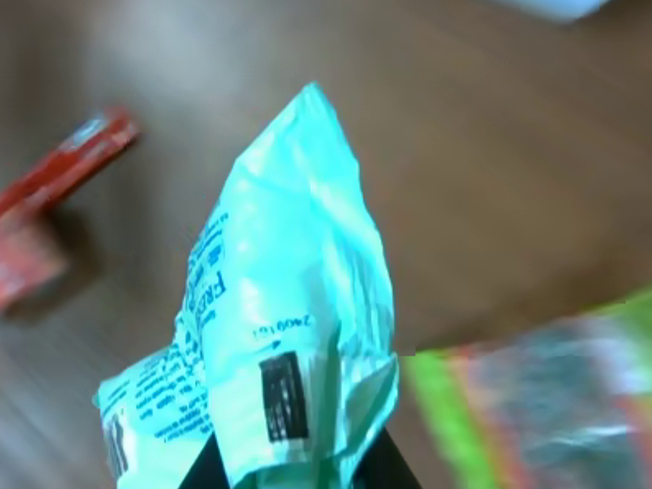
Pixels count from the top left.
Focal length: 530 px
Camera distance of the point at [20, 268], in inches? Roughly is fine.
Maybe 13 inches.
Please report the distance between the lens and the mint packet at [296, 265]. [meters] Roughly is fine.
Close to 0.08 meters.
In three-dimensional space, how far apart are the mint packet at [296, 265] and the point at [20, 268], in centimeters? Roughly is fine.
Looks like 31 centimeters.
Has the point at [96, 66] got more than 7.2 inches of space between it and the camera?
Yes
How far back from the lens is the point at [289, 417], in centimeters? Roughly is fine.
Looks like 7 centimeters.
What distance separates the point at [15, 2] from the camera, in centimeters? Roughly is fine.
Around 39 centimeters.
